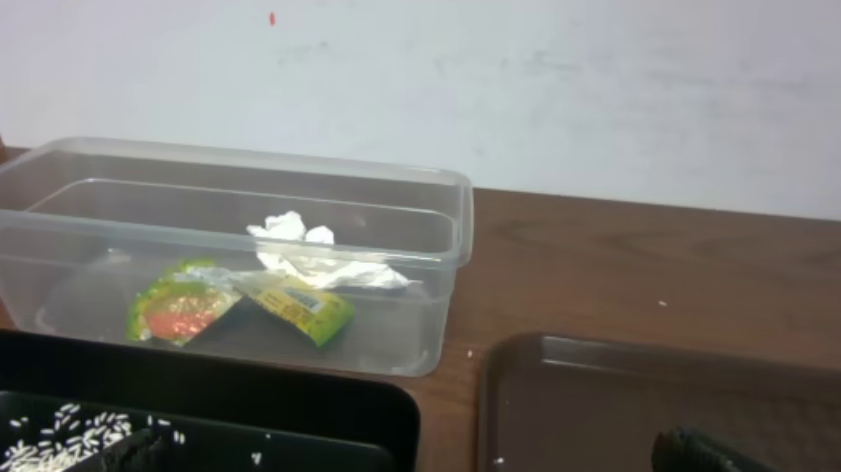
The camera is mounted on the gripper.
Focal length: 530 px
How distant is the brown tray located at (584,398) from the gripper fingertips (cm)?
26.9
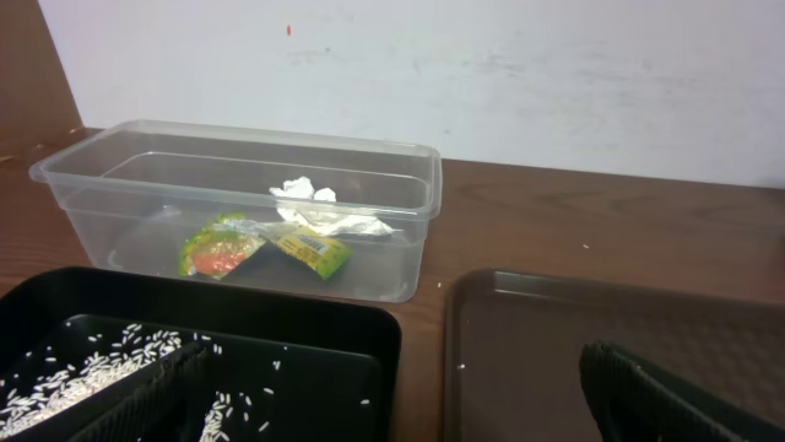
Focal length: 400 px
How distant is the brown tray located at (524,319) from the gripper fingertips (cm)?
26.7
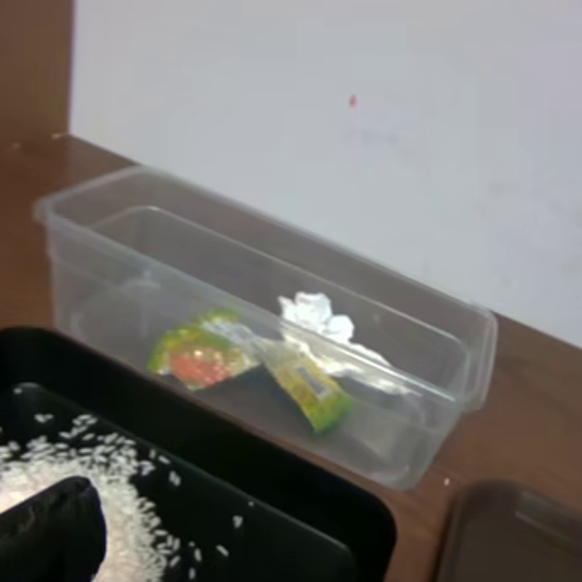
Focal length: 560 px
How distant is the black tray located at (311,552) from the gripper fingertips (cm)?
25.2
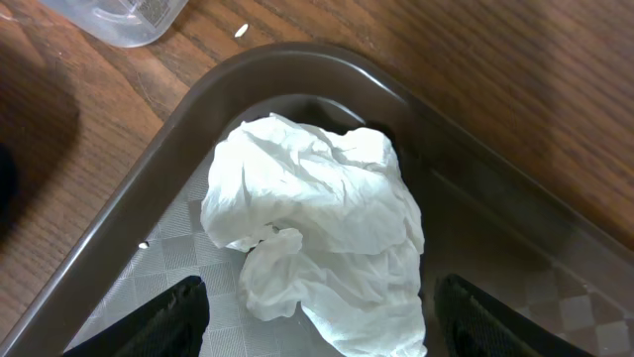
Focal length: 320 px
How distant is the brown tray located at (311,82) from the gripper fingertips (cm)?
7.5
